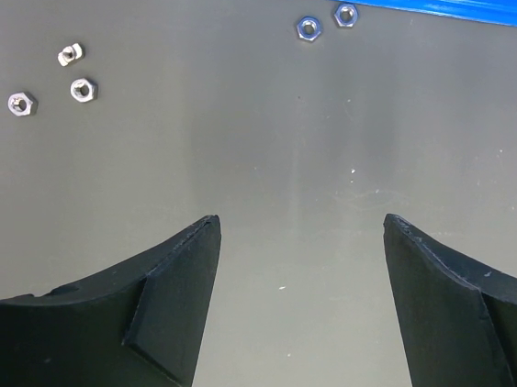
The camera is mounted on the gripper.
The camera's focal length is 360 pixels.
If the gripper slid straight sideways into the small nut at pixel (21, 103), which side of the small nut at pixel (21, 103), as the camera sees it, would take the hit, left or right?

right

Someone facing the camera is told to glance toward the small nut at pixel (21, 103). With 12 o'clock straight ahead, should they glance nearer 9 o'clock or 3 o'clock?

3 o'clock

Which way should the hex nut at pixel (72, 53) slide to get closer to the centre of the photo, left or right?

right

